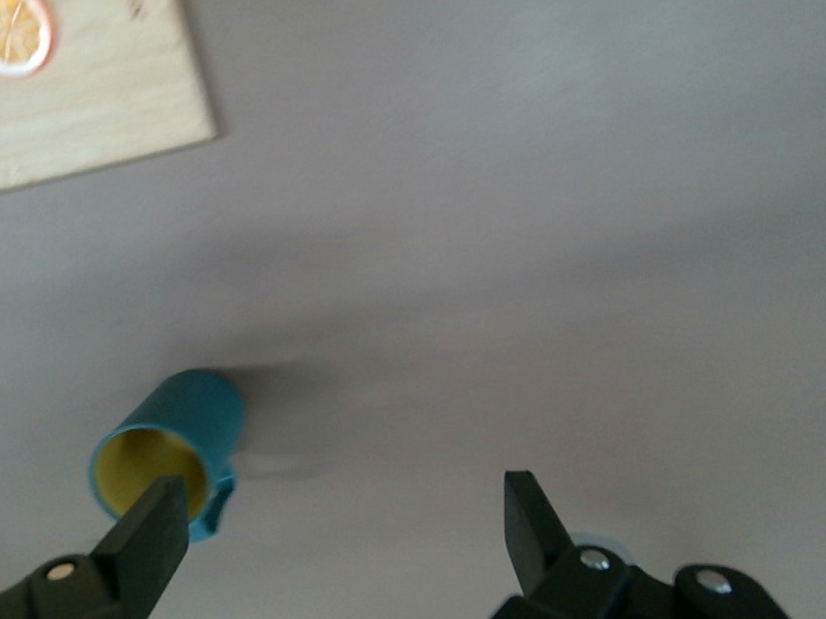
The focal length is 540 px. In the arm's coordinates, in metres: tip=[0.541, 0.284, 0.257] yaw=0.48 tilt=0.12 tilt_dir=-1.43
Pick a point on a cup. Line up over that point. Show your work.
Cup: at (185, 429)
Spot straight below the gripper: (377, 291)
Gap right in the picture ≈ -0.120 m
Gap up in the picture ≈ -0.070 m
Picture right, in the arm's axes = (cos(yaw), sin(yaw)) = (cos(0.48), sin(0.48)) = (0.887, 0.462)
Picture up, in the arm's axes = (-sin(yaw), cos(yaw)) = (-0.462, 0.887)
Move = gap right * picture right + gap up * picture up = -0.120 * (0.887, 0.462) + (-0.070) * (-0.462, 0.887) = (-0.074, -0.118) m
New position = tip + move = (0.541, 0.284) + (-0.074, -0.118) = (0.467, 0.166) m
Distance to move = sqrt((-0.074)^2 + (-0.118)^2) = 0.139 m
Lined up before moving (within 0.02 m)? 0.139 >= 0.02, so no
